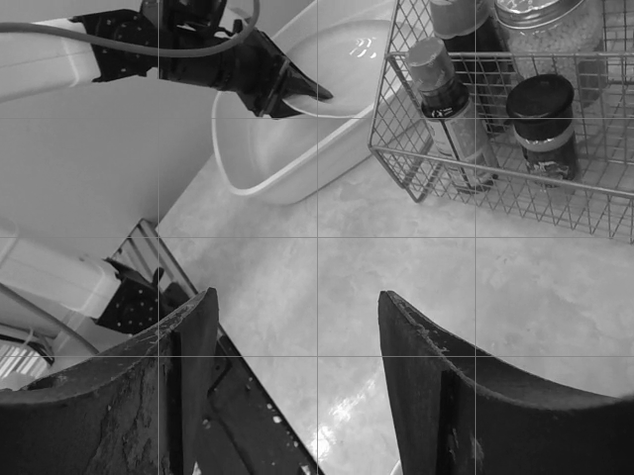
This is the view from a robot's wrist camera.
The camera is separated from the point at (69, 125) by 0.66m.
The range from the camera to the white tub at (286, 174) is 0.51m.
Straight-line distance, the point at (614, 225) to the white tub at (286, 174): 0.33m.
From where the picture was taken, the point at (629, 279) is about 0.34m away.
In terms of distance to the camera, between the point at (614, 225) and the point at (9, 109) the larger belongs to the point at (9, 109).
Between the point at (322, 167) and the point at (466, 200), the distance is 0.18m.
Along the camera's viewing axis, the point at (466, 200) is 0.45m out.
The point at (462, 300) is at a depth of 0.40m.
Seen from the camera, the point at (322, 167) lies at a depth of 0.54m.
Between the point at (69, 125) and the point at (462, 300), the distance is 0.63m.
